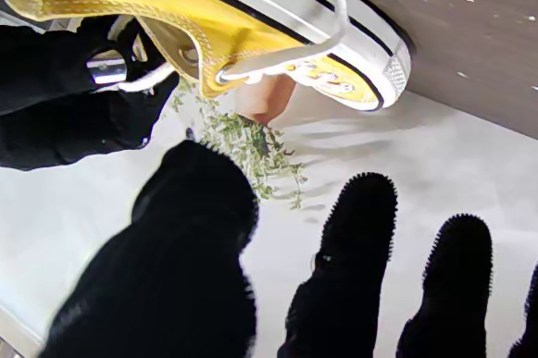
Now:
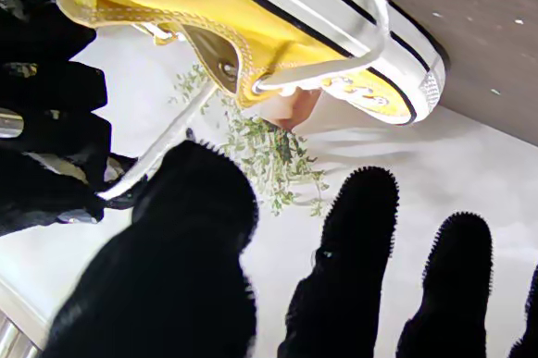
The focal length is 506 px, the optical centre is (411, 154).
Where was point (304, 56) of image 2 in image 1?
[263, 44]
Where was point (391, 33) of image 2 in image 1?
[350, 19]
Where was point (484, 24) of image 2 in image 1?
[440, 5]
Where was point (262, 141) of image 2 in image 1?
[238, 137]
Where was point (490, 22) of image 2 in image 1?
[444, 2]
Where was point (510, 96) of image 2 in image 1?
[478, 79]
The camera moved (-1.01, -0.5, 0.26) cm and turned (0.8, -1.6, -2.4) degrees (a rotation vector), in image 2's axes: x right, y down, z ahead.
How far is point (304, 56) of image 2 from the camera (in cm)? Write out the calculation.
Match in image 1: (263, 44)
Lens distortion: small
With the camera's turn undone = (263, 44) rotated by (-0.8, 1.6, 2.4) degrees = (283, 46)
Disparity in x = 283 - 304 = -21 px
Pixels from centre = 283 - 411 = -128 px
Depth = (focal length · move right - pixels from centre · move ahead) / disparity = (506 · (-1.01) - (-128) · 0.26) / (-21) = (-511.06 - (-33.28)) / (-21) = -477.78 / (-21) = 22.8 cm
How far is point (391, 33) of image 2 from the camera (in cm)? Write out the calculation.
Match in image 1: (350, 19)
Lens distortion: small
With the camera's turn undone = (350, 19) rotated by (-0.8, 1.6, 2.4) degrees = (370, 25)
Disparity in x = 370 - 391 = -21 px
Pixels from centre = 370 - 411 = -41 px
Depth = (focal length · move right - pixels from centre · move ahead) / disparity = (506 · (-1.01) - (-41) · 0.26) / (-21) = (-511.06 - (-10.66)) / (-21) = -500.4 / (-21) = 23.8 cm
